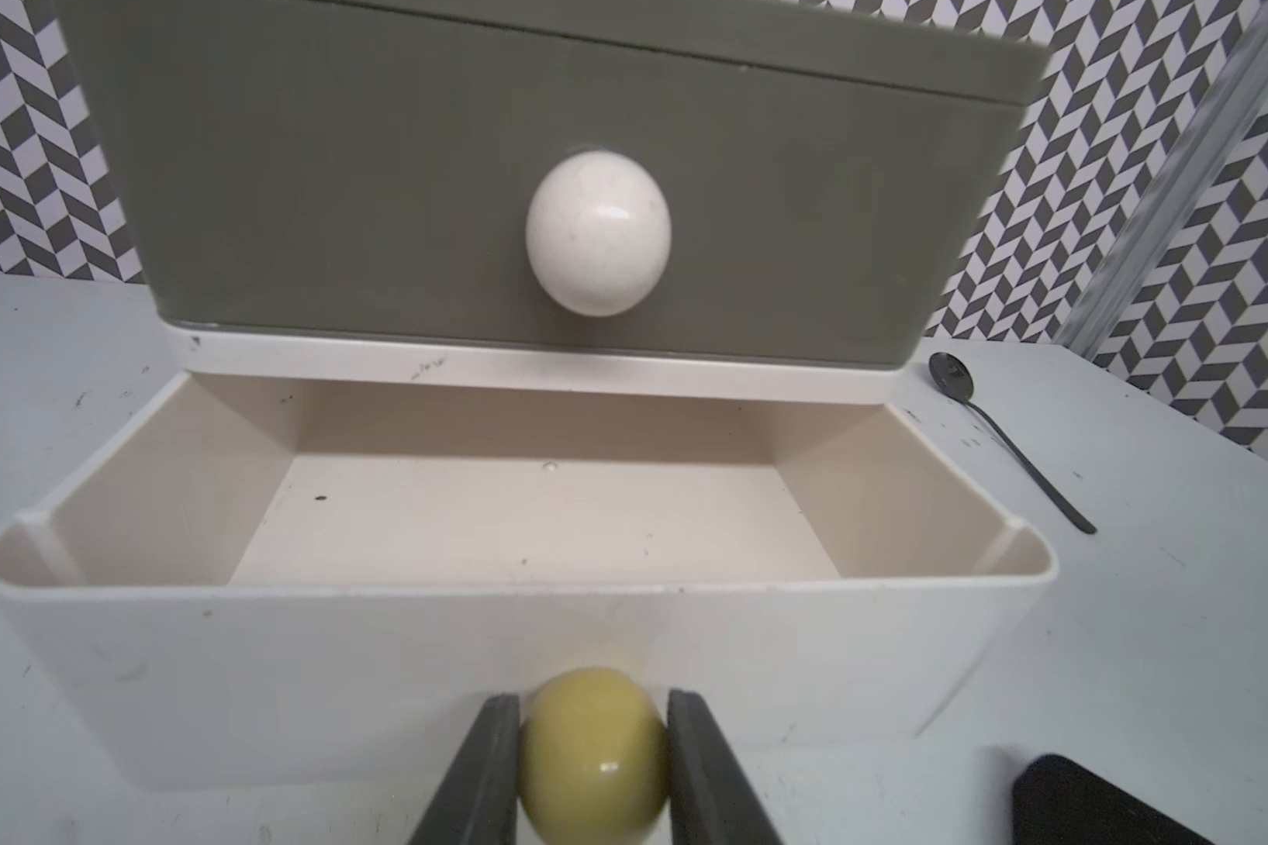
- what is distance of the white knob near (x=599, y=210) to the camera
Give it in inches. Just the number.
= 3.9
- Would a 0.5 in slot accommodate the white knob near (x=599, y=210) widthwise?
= no
